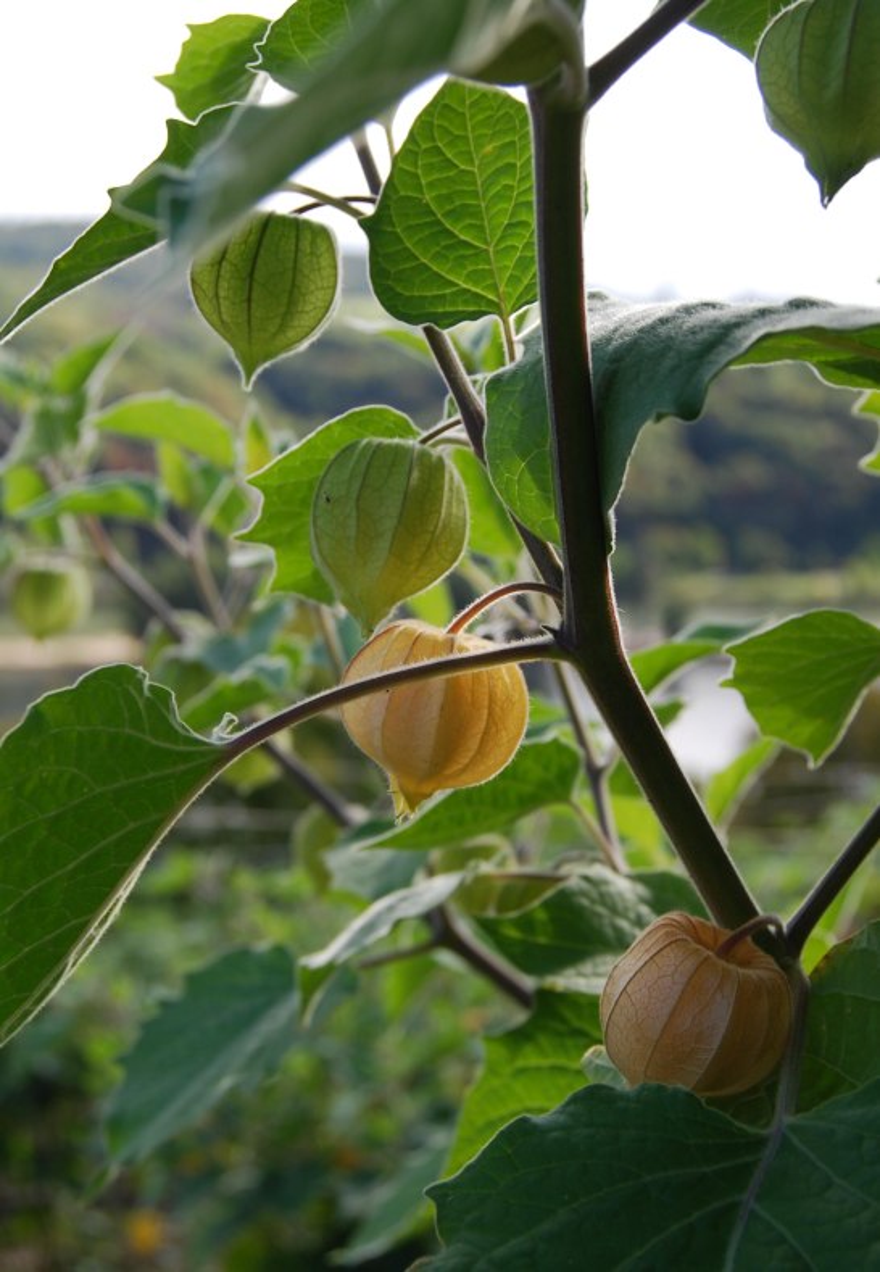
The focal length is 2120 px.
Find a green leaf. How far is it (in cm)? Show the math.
Location: (458, 213)
Opposite edges: (435, 323), (477, 87)
Size in pixels = sqrt((477 - 435)^2 + (323 - 87)^2) = 240 px
Physical size: about 4.9 cm
Depth = focal length * physical size / size in pixels = 2120 * 4.9 / 240 = 43.3 cm
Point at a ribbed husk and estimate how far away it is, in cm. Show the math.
Location: (695, 1010)
Opposite edges: (606, 984), (787, 1035)
Size in pixels = sqrt((787 - 606)^2 + (1035 - 984)^2) = 188 px
Physical size: about 3.6 cm
Depth = focal length * physical size / size in pixels = 2120 * 3.6 / 188 = 40.6 cm
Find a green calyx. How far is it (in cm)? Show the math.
Location: (387, 524)
Opposite edges: (358, 619), (413, 442)
Size in pixels = sqrt((413 - 358)^2 + (619 - 442)^2) = 185 px
Physical size: about 4.0 cm
Depth = focal length * physical size / size in pixels = 2120 * 4.0 / 185 = 45.8 cm
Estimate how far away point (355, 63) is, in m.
0.25
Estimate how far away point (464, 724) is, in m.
0.43
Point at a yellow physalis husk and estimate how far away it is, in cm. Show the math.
Location: (435, 714)
Opposite edges: (348, 665), (511, 758)
Size in pixels = sqrt((511 - 348)^2 + (758 - 665)^2) = 188 px
Physical size: about 3.8 cm
Depth = focal length * physical size / size in pixels = 2120 * 3.8 / 188 = 42.9 cm
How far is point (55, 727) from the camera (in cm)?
41.9
